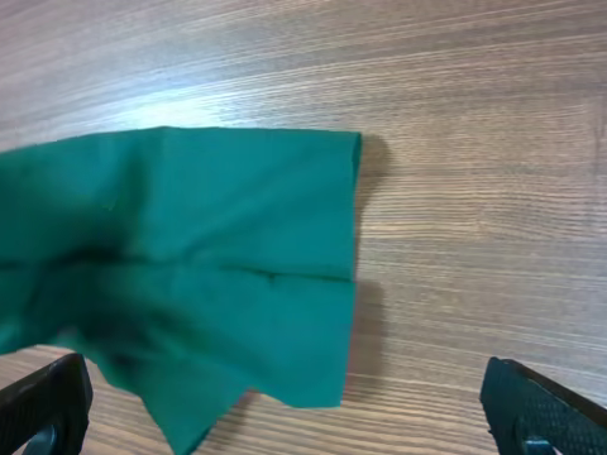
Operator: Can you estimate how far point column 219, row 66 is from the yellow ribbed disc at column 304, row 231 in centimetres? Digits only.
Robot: Not found.
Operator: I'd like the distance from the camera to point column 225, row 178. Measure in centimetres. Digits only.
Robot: 38.3
